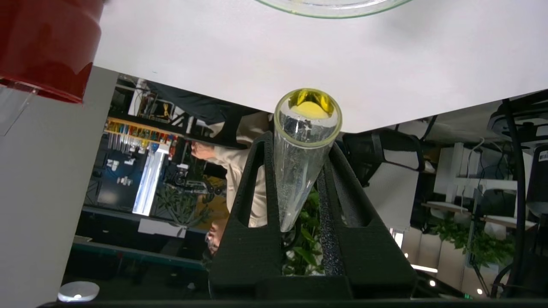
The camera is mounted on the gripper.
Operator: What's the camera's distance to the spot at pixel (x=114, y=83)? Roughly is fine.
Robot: 0.9 m
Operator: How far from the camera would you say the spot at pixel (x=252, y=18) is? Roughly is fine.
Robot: 0.2 m
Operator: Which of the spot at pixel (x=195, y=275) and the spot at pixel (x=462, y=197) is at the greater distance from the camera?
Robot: the spot at pixel (x=195, y=275)
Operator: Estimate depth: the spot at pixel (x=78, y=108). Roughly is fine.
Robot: 0.7 m
